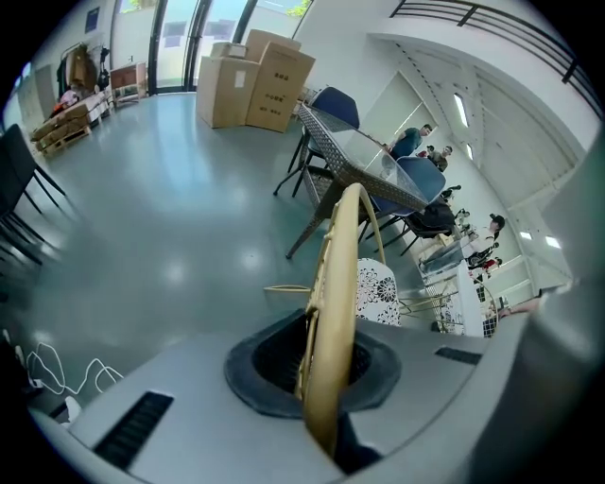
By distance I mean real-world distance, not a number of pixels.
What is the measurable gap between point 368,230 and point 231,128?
6.547ft

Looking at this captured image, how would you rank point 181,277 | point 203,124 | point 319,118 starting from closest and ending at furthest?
point 319,118 < point 181,277 < point 203,124

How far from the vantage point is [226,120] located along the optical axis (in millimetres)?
1269

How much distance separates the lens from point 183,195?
799mm

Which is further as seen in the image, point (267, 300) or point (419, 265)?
point (419, 265)

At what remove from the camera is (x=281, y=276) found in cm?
81.5

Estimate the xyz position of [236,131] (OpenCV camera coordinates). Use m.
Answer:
(-0.799, -1.304, 1.357)

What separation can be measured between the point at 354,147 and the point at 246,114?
1.789 meters

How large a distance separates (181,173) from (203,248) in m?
0.714

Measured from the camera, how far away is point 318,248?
3.339ft

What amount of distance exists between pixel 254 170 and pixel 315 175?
0.608 meters

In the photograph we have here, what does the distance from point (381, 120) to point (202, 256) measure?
17.073ft

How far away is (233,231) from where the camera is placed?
82.9 centimetres

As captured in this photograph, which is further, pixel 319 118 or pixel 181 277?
pixel 181 277

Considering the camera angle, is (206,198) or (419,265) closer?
(206,198)

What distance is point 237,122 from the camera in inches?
54.64

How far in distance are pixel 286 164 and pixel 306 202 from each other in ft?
1.793

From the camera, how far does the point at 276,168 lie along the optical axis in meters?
1.270

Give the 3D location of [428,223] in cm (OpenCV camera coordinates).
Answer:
(110.1, -16.1, 102.9)

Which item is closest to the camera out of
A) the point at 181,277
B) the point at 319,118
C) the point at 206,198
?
the point at 319,118

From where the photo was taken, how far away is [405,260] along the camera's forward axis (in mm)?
1475

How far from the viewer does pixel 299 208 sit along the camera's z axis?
3.702 feet

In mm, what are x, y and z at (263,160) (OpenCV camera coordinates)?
(-402, -800, 1264)
